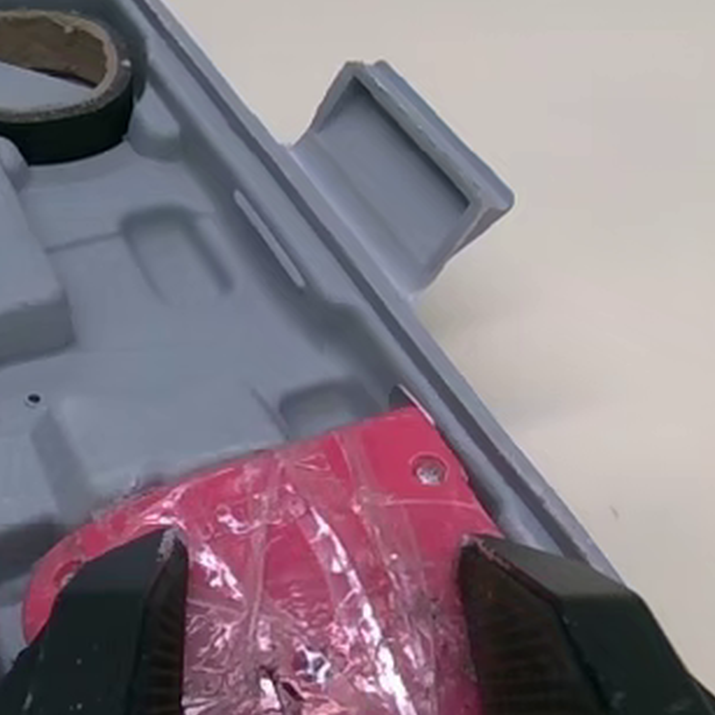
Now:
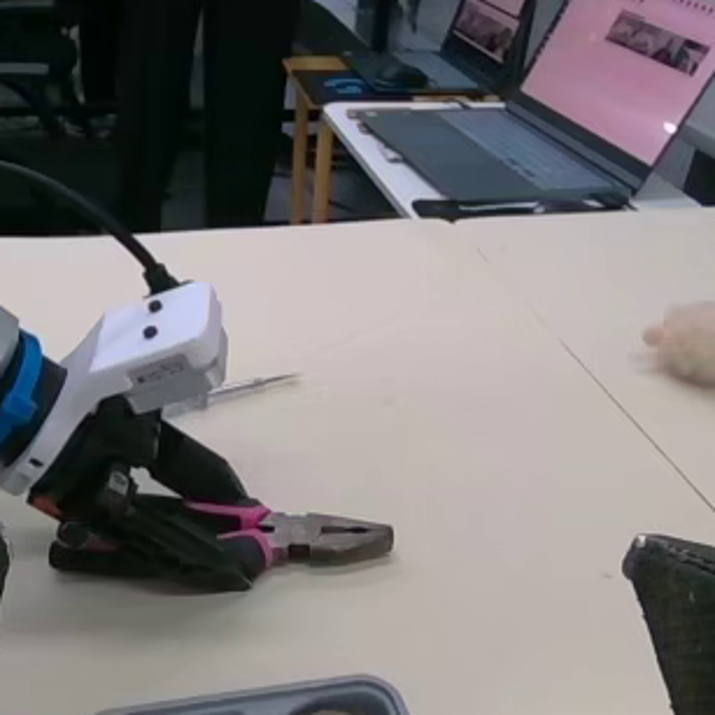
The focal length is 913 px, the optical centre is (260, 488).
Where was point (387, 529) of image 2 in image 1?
out of view
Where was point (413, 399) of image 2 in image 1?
out of view
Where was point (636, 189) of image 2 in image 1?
out of view
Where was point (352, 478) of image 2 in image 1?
out of view
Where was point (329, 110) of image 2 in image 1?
out of view
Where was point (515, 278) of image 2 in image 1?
out of view
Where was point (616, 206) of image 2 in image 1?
out of view
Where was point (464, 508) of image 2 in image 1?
out of view
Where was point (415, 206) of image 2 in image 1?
out of view
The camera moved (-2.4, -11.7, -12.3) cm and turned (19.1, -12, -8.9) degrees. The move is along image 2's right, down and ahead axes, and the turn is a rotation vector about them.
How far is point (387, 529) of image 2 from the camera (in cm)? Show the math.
Match in image 1: out of view, so can't triangulate
Depth: about 42.5 cm
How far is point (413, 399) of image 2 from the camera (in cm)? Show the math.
Match in image 1: out of view, so can't triangulate
Depth: about 54.6 cm
